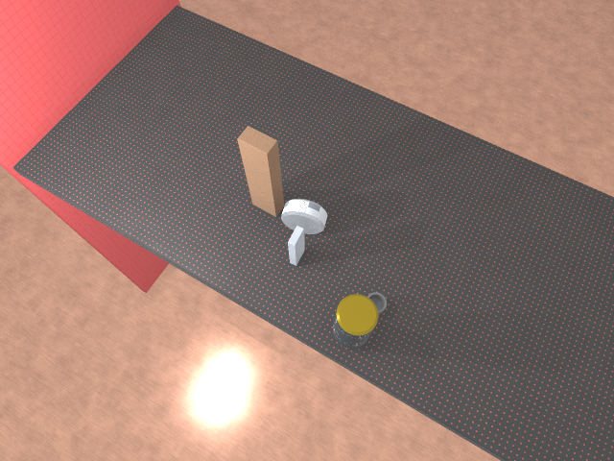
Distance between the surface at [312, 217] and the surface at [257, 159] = 15.3cm
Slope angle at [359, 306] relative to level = 0 deg
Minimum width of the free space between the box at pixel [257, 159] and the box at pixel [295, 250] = 8.0cm
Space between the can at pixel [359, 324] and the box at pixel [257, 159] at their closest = 23.6cm
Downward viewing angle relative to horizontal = 65 deg
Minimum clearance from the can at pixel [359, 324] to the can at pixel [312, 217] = 15.6cm
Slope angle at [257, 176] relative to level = 90 deg
